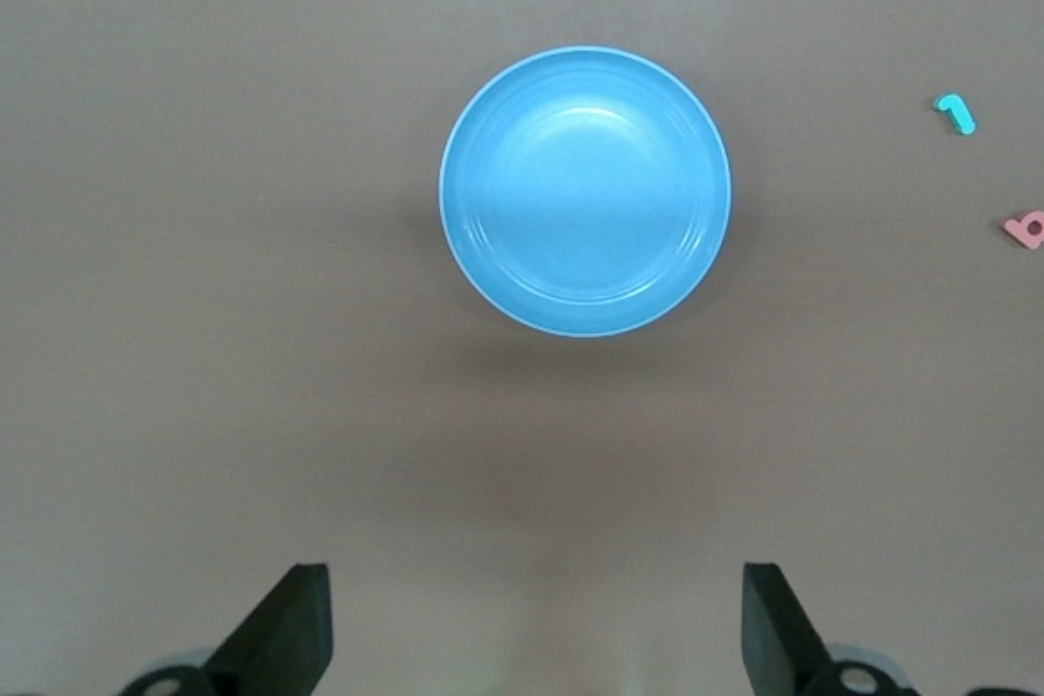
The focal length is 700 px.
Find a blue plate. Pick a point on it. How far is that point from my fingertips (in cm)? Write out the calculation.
Where the fingertips would meet: at (538, 578), depth ≈ 16.4 cm
Blue plate: at (586, 192), depth ≈ 49.2 cm
Ahead = object depth - fingertip depth = 49.2 - 16.4 = 32.8 cm
Right of the fingertips ≈ 1.3 cm
Down from the fingertips ≈ -14.8 cm
Straight-line distance = sqrt(ahead^2 + right^2 + down^2) = sqrt(32.8^2 + 1.3^2 + (-14.8)^2) = 36.0 cm
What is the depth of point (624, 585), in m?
0.601
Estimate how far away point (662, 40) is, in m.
0.464
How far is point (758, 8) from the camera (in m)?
0.458
